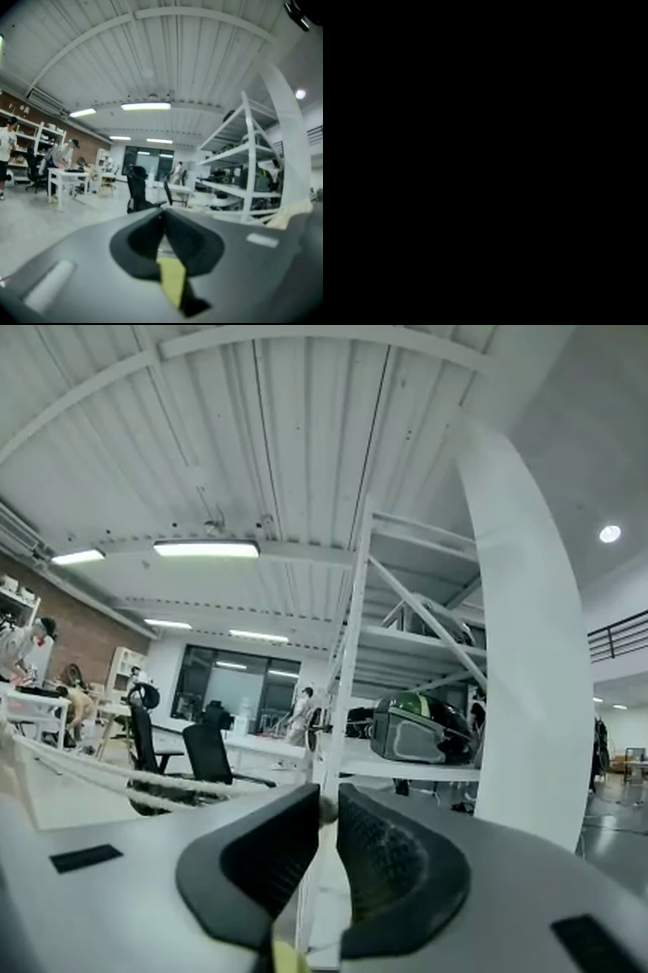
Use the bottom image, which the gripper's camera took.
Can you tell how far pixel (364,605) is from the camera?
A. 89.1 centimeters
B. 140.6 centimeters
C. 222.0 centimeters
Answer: B
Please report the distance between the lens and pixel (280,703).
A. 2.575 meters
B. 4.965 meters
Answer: B
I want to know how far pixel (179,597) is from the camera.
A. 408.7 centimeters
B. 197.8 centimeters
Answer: A
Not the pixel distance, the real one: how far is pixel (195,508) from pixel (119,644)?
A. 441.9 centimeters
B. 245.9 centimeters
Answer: A
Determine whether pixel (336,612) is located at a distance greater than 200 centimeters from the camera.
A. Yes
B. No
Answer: A
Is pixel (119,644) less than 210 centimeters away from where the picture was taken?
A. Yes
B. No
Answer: B
